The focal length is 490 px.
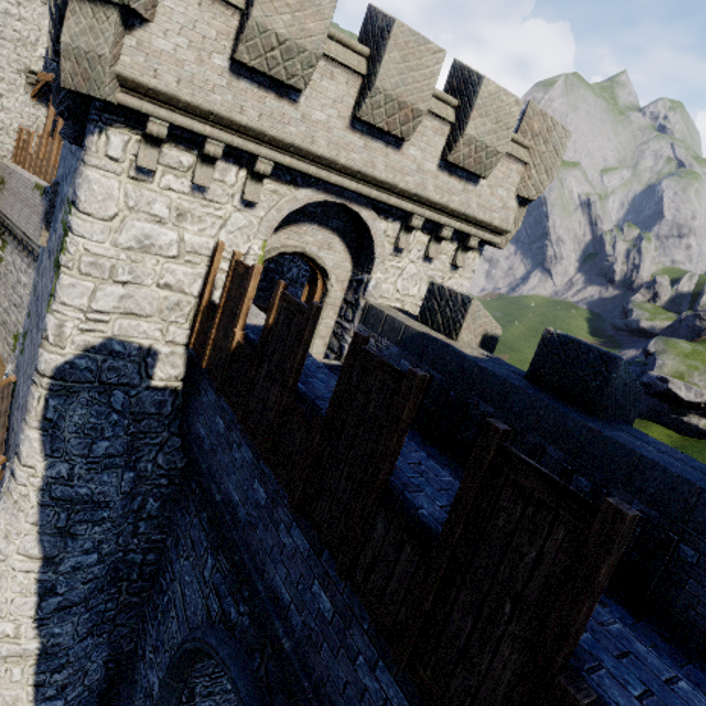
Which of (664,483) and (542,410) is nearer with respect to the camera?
(664,483)

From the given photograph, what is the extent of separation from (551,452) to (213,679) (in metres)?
8.20

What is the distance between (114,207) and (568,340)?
26.2 feet

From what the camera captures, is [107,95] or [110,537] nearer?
[107,95]

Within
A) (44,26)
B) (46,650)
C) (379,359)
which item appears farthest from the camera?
(44,26)

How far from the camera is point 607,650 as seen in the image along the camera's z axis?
383 cm

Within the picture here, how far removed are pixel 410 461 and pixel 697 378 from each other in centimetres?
4641

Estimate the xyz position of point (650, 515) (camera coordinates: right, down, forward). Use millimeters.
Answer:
(3663, 1962, 6568)

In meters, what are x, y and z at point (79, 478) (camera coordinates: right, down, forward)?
(-5.32, 2.40, 9.41)

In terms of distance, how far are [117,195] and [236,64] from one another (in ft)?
9.95

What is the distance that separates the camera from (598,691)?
134 inches

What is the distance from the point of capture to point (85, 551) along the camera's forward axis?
10013mm

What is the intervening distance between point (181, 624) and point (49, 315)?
256 inches

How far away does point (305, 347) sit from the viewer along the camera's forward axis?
612 cm

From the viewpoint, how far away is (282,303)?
673 centimetres

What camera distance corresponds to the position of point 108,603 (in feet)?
36.7

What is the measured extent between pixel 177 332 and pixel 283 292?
3.86m

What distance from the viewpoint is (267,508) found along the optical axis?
22.5 feet

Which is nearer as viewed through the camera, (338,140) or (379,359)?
(379,359)

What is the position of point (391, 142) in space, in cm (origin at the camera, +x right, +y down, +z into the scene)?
(80, -443, 985)

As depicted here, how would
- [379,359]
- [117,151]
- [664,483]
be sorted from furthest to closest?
1. [117,151]
2. [664,483]
3. [379,359]

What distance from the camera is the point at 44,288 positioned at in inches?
400

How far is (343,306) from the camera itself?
1220cm
